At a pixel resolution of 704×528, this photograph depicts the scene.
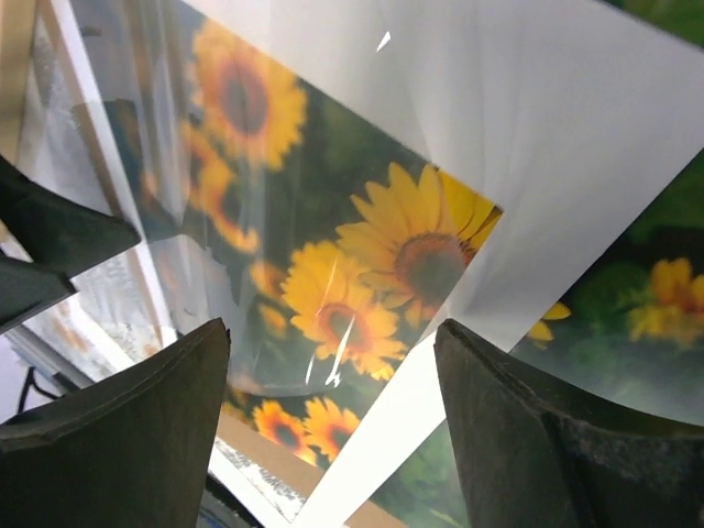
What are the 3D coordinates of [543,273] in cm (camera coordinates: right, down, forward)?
(5.2, 0.3, 13.0)

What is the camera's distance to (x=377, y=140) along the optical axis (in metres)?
0.142

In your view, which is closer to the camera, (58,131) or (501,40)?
(501,40)

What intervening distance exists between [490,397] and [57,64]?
0.260 meters

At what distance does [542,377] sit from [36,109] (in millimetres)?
312

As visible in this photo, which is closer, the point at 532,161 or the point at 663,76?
the point at 663,76

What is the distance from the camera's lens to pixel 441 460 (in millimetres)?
194

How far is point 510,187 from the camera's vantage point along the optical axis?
124 mm

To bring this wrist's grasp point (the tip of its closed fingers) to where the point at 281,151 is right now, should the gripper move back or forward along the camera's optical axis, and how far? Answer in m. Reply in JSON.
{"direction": "forward", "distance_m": 0.019}

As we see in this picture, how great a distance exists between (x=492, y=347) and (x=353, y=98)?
80 mm

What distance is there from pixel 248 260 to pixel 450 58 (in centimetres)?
12.8

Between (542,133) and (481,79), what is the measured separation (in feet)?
0.064

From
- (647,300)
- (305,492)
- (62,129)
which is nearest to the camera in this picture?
(647,300)

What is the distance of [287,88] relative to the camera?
15.3 centimetres

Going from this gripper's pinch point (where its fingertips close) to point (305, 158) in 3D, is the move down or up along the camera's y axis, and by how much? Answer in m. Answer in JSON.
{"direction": "up", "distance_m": 0.056}

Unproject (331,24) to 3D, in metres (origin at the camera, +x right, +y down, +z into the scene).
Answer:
(-0.006, -0.067, 0.134)

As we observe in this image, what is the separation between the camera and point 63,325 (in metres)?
0.474

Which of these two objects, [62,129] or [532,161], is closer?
[532,161]

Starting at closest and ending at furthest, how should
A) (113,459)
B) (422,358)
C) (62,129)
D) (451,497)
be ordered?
(113,459) → (422,358) → (451,497) → (62,129)

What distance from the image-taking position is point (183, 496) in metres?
0.102

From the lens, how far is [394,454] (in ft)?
0.700

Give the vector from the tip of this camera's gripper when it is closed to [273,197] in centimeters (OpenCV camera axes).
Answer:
(-2.4, -4.6, 3.3)

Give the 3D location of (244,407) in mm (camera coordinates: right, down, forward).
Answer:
(-66, 88, 288)

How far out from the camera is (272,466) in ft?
1.003

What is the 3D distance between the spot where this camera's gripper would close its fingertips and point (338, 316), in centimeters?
4.3

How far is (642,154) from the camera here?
0.340 ft

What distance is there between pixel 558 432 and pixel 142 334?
0.332 meters
